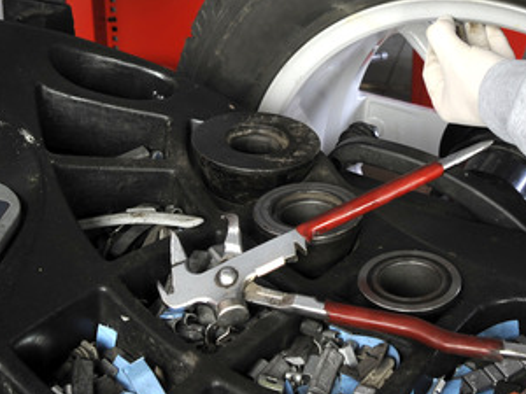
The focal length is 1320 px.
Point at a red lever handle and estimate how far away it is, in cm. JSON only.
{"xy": [414, 331], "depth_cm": 75.0}
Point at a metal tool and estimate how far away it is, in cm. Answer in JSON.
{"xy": [293, 242], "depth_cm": 80.4}
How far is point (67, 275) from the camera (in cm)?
77.5
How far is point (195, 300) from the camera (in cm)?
77.7
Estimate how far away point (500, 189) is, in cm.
92.8
